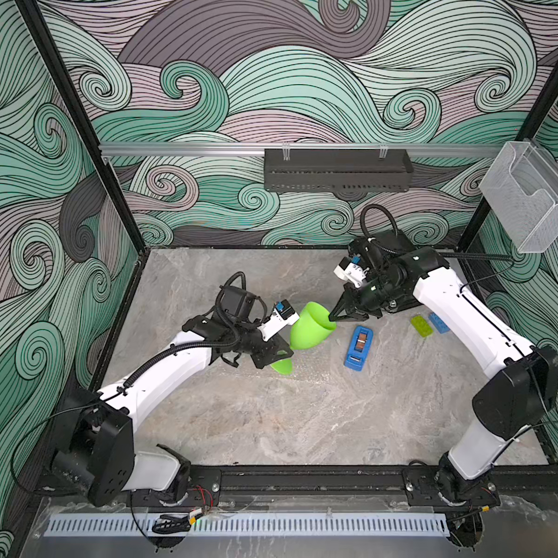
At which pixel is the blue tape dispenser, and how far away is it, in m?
(359, 345), 0.939 m
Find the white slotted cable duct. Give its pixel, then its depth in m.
(386, 524), 0.710 m
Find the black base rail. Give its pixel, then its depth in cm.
(192, 481), 75.1 cm
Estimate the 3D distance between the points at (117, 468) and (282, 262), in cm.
85.2
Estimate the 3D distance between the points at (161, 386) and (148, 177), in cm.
78.6
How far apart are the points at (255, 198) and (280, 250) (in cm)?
21.9
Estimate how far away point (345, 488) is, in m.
0.759
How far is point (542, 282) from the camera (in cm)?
90.0
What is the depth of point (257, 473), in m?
0.777
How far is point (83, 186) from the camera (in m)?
0.944
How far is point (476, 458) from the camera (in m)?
0.587
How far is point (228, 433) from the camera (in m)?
0.830
